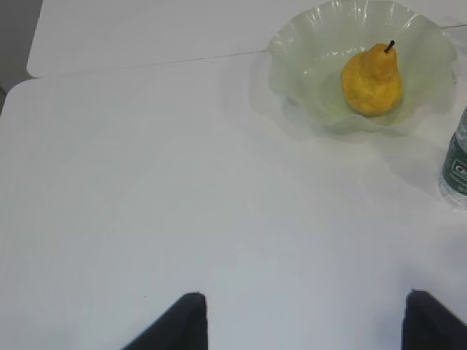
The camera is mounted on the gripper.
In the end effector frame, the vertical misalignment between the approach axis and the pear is 2.2cm up.
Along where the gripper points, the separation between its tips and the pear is 41.1cm.
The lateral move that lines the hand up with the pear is 7.8cm to the right.
